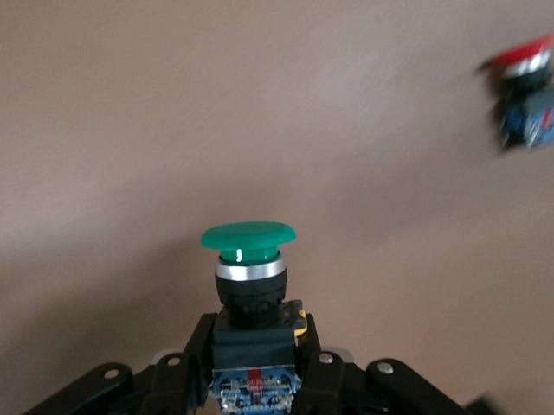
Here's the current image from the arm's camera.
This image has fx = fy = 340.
What's the distance to the spot at (320,286) from the camera position?
About 11.8 in
What's the distance to the spot at (535,230) from the camera position?
About 11.9 in
What's the distance to the spot at (136,320) from the camera position?
About 11.6 in
What's the distance to the spot at (308,85) from the camera position?
About 10.6 in
What's the distance to the spot at (365,64) from the camera position?
About 10.6 in
What's the distance to the spot at (78,240) from the camera position?
About 11.0 in
